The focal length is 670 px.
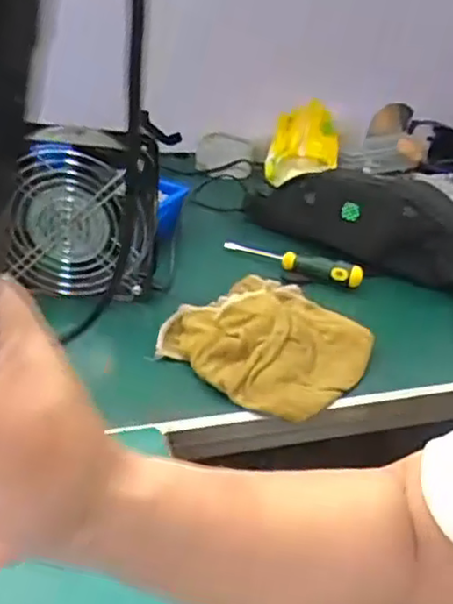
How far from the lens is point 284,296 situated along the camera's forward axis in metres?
0.641

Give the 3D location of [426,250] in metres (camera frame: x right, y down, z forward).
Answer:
(0.214, -0.055, 0.706)

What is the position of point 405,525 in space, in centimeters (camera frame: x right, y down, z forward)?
(8.3, 10.4, 30.3)

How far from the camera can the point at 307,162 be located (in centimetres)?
93.5

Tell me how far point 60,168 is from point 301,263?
26.9 cm

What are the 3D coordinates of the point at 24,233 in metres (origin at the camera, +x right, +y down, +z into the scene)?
(-0.183, -0.062, 0.626)

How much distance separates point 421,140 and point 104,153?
2.130 ft

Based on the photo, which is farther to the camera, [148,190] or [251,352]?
[148,190]

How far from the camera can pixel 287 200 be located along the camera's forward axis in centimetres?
81.5

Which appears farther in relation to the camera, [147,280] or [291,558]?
[147,280]

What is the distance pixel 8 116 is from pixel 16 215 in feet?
1.591

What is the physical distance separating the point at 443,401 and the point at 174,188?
0.413 meters

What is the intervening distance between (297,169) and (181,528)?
0.763 metres

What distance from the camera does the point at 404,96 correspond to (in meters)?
1.707

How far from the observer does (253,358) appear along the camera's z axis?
1.775 feet

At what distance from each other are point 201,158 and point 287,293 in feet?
1.253

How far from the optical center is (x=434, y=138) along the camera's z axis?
107.2 cm

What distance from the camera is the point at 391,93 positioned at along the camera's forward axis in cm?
170.6

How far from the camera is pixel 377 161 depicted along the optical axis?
102.2 centimetres

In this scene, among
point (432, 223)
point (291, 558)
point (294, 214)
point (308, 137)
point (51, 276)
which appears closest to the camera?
point (291, 558)

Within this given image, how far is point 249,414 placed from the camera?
1.688ft

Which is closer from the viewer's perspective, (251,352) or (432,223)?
(251,352)

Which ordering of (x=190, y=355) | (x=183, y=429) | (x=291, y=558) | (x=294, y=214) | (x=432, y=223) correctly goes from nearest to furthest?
(x=291, y=558), (x=183, y=429), (x=190, y=355), (x=432, y=223), (x=294, y=214)
